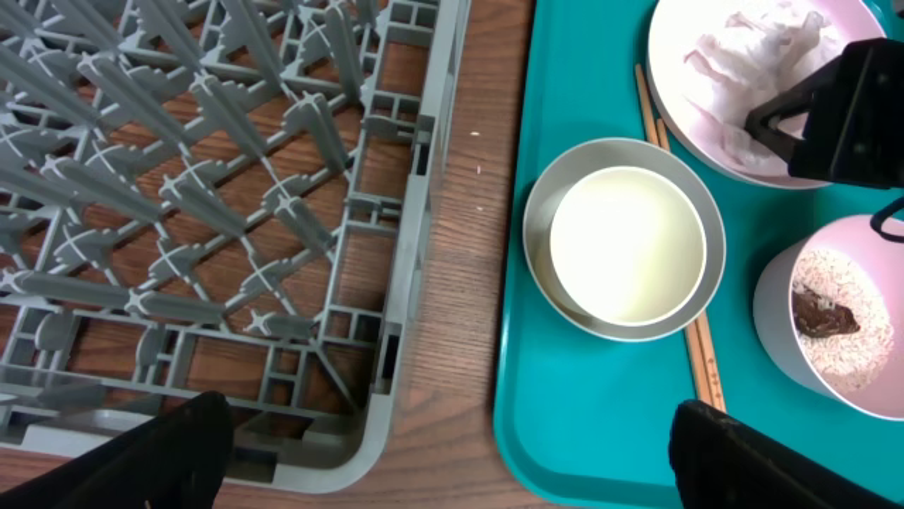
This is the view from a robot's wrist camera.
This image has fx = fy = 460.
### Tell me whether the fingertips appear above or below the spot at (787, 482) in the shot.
In the shot, the fingertips are above the spot at (787, 482).

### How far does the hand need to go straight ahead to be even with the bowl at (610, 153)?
20.5 cm in the pointing direction.

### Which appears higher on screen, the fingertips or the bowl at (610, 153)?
The bowl at (610, 153) is higher in the image.

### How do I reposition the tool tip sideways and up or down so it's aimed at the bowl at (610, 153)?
About 9.5 cm to the right and 0.6 cm up.

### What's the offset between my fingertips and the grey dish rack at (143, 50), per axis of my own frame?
It needs 19.8 cm to the left, 6.2 cm up and 24.7 cm forward.

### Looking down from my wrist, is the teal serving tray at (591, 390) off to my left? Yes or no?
no

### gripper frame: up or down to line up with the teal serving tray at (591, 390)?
For pointing at the teal serving tray at (591, 390), the required vertical shift in gripper coordinates is down.

